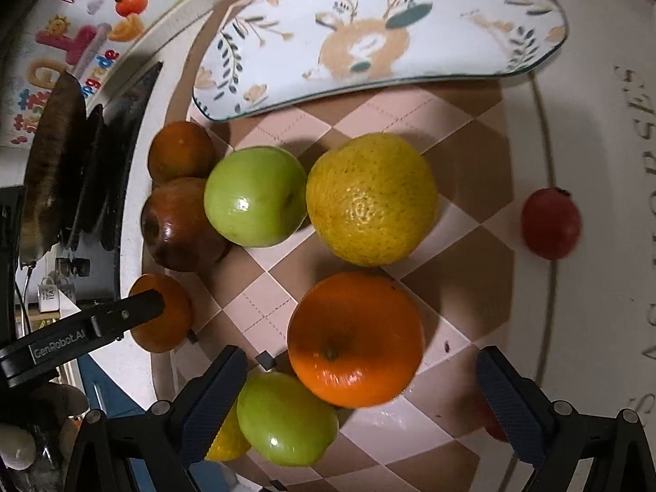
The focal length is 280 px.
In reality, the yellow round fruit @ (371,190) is 5.1 cm wide.
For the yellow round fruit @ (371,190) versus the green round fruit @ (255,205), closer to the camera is the yellow round fruit.
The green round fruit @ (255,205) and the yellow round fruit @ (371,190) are 5.7 cm apart.
